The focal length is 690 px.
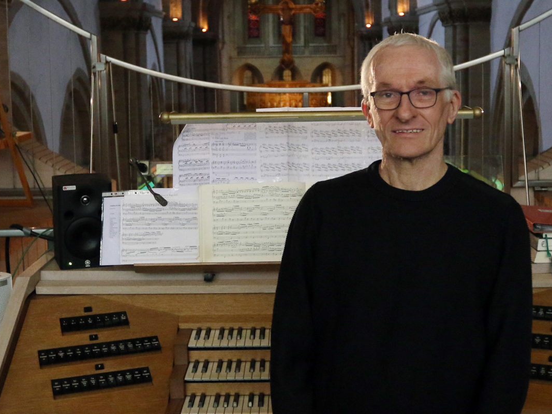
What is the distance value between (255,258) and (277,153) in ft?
1.24

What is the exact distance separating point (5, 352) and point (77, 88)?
8.79 metres

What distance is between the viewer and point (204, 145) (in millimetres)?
2387

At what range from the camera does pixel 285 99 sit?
12.9 meters

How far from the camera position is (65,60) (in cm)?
919

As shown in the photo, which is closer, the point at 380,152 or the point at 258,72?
the point at 380,152

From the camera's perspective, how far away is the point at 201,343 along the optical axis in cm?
213

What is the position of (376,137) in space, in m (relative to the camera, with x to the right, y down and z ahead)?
(0.35, -0.24, 2.39)

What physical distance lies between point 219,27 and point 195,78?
1.47 m

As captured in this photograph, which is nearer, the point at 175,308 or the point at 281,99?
the point at 175,308

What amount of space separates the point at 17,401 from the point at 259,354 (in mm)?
703

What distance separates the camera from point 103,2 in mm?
10943

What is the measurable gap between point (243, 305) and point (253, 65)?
11165 mm

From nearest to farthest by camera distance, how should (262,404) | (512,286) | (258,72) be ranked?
1. (512,286)
2. (262,404)
3. (258,72)

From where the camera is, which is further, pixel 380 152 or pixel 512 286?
pixel 380 152

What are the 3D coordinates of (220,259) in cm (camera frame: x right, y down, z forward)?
(-18, 17, 226)

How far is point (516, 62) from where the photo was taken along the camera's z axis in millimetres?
3222

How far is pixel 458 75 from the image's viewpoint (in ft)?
30.8

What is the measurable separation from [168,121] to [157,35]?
9.81 meters

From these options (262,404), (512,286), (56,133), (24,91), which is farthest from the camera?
(56,133)

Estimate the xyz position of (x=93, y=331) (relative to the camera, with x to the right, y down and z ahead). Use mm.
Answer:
(-564, 386, 2182)

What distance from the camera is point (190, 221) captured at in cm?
229

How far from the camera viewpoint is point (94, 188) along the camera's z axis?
236 centimetres
